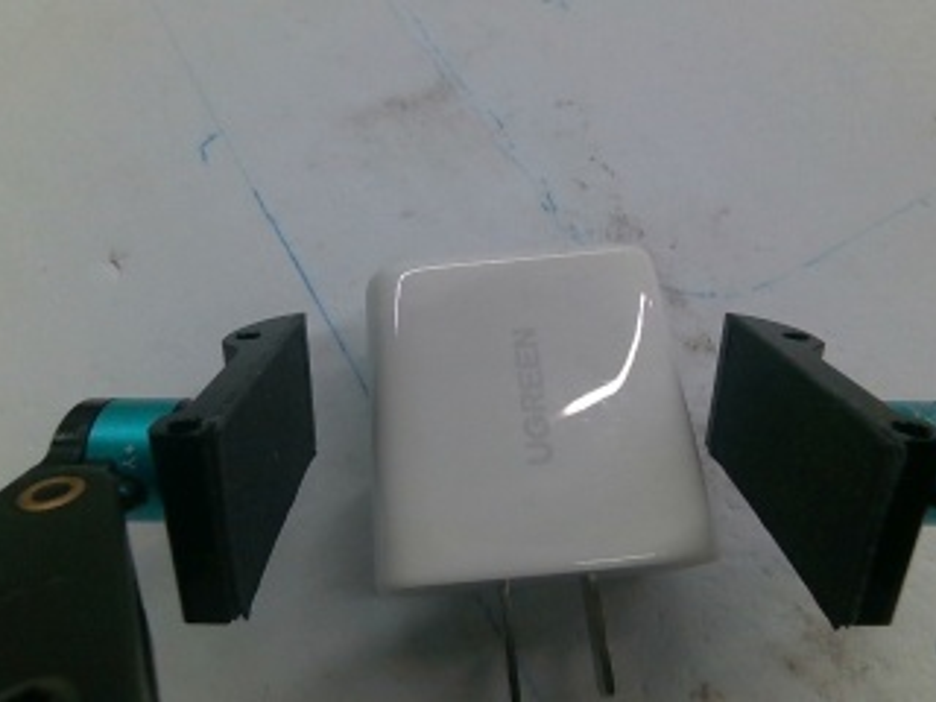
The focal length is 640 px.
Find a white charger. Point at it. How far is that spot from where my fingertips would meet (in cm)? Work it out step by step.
Where the fingertips would meet: at (511, 393), depth: about 11.4 cm
White charger: at (539, 472), depth: about 9.1 cm
Ahead = object depth - fingertip depth = 9.1 - 11.4 = -2.3 cm
Right of the fingertips: about 0.2 cm
Down from the fingertips: about 1.0 cm
Distance = sqrt(ahead^2 + right^2 + down^2) = sqrt((-2.3)^2 + 0.2^2 + 1.0^2) = 2.5 cm
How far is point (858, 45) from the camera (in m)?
0.15
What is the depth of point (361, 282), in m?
0.13
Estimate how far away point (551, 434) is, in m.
0.09
